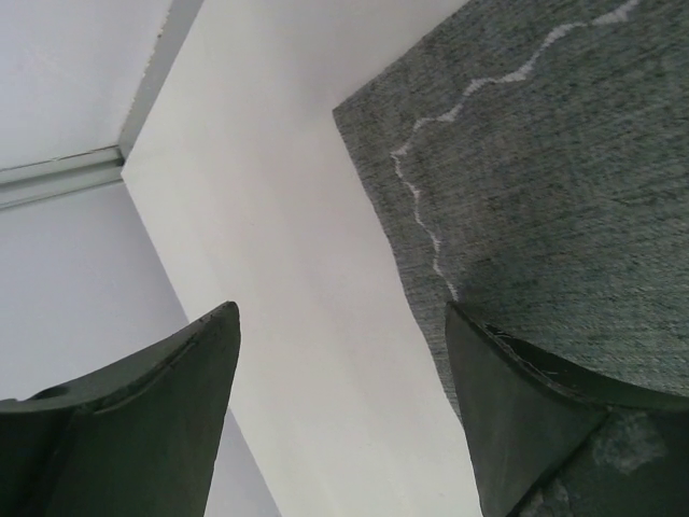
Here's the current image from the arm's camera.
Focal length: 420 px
- From the camera, how far is point [356, 307], in millimetres? A rough figure will do. Say it as you would aloud.
- One hundred ninety-nine millimetres
- Compare the depth of point [359, 427] and point [430, 461]; which is closer to the camera?
- Point [430, 461]
- what depth is point [36, 50] at
Measure in millimetres. A rough figure will do. Say it as you would aloud.
- Two hundred thirty-six millimetres
- I wonder if point [561, 140] is further away from the camera than point [233, 236]. Reply YES or NO.
- NO
- What distance separates point [356, 307] from point [518, 191], in millimetres? A rough figure will do. Say it as you would aloud.
- One hundred one millimetres
- If you stretched a string from point [36, 50] straight to point [359, 427], how long would it be, in millimetres? A rough figure will do. Say it as you would aloud.
- Two hundred eighty-three millimetres
- Point [561, 140] to point [233, 236], how far, in millimetres? A rough figure will do. Say it as you would aloud.
- Two hundred nine millimetres
- depth from camera for point [518, 191]
Measure in millimetres. A rough figure will do. Say it as you would aloud.
- One hundred nineteen millimetres
